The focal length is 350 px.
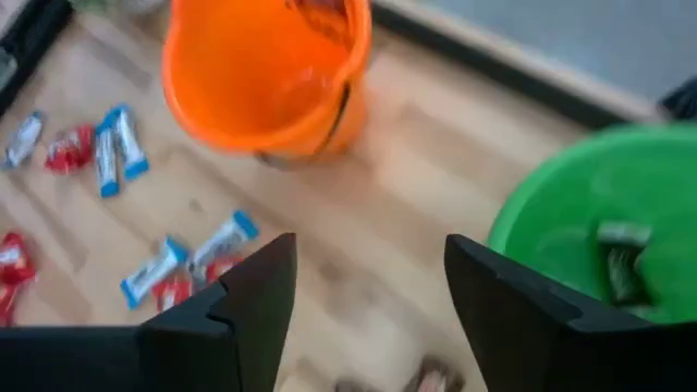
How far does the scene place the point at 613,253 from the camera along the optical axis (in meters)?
0.273

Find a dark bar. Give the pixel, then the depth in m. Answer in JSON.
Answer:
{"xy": [624, 261], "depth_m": 0.270}

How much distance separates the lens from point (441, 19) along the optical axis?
0.360 metres

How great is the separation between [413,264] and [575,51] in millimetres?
252

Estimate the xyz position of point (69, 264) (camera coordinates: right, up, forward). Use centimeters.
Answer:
(-34.6, -8.7, 43.7)

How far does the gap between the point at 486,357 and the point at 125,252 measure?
1.464 feet

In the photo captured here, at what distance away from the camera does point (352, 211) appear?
35.4 centimetres

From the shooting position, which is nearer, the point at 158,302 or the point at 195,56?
the point at 195,56

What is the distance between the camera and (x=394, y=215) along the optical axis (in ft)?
1.124

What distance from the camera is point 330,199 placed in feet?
1.190

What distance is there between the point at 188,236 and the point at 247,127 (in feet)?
0.500

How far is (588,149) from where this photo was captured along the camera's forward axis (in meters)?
0.187

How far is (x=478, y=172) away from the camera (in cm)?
33.0

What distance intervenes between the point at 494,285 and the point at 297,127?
0.181 meters

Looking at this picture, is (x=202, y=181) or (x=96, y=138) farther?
(x=96, y=138)

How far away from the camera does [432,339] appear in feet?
1.028

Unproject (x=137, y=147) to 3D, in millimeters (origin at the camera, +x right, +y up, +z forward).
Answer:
(-257, 57, 432)
